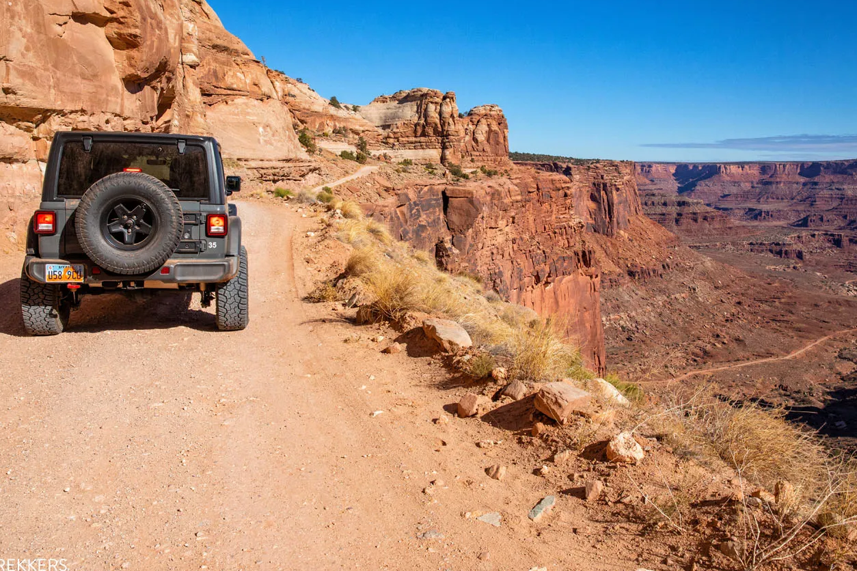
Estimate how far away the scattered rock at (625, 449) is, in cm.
331.4
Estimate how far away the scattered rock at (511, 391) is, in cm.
440.2
